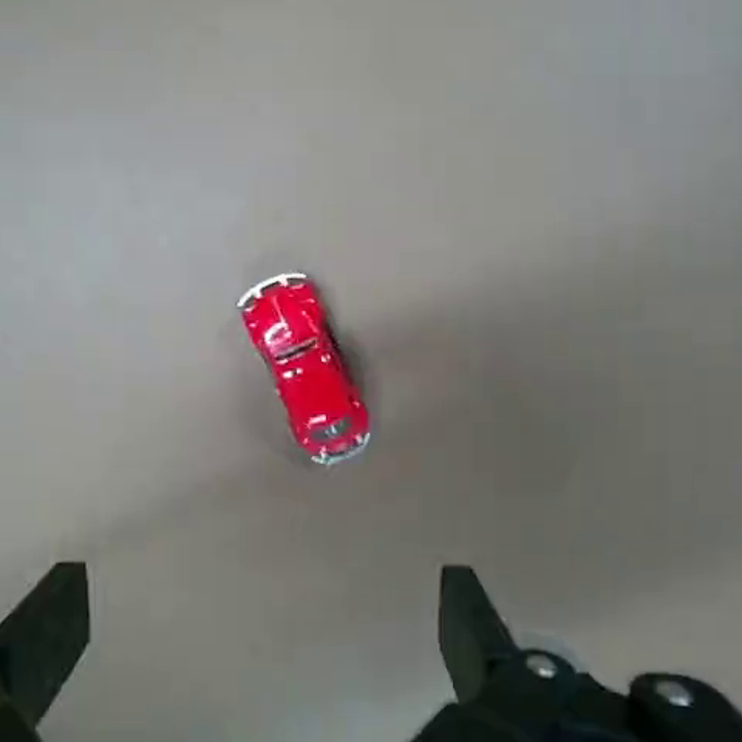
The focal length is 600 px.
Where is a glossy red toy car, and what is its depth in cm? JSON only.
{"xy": [285, 317], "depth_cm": 34.5}
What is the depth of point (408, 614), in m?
0.40
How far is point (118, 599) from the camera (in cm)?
40.5
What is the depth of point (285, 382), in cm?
34.9
